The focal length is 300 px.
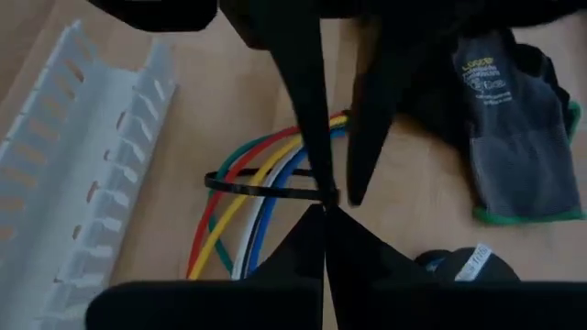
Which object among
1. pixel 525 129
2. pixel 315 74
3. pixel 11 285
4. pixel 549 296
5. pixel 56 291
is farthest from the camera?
pixel 525 129

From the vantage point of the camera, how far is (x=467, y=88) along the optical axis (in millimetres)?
243

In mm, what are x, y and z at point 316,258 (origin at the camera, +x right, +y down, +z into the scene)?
(5, 21, 67)

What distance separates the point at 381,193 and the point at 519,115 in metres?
0.134

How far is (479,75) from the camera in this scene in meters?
0.246

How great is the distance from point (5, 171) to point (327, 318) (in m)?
0.195

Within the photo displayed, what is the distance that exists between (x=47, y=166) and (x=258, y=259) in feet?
0.439

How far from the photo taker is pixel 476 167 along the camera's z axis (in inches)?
9.38

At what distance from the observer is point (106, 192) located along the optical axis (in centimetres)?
15.3

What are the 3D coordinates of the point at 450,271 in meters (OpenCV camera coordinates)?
(0.097, 0.067, 0.186)

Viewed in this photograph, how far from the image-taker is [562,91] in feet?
0.804

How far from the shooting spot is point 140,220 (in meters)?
0.188

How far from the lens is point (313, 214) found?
9.4cm

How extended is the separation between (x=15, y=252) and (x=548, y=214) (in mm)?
357

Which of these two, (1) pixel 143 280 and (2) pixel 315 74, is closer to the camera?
(2) pixel 315 74

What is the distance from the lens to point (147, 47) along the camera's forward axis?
0.222 metres

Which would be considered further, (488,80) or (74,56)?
(488,80)
